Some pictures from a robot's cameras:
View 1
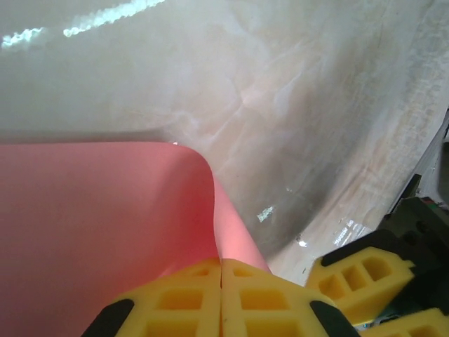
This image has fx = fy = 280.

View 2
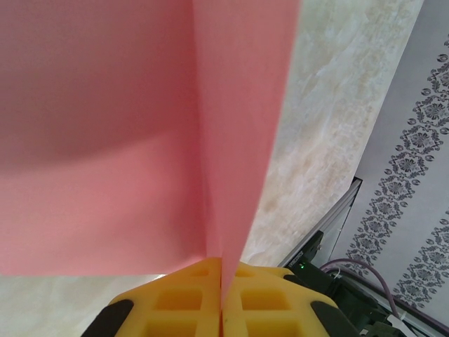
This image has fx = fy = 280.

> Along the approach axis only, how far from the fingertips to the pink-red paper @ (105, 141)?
3.7 centimeters along the approach axis.
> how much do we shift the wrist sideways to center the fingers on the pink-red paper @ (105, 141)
Around 4.8 centimeters left.
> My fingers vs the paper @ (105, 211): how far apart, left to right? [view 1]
About 3.1 centimeters left, I think.
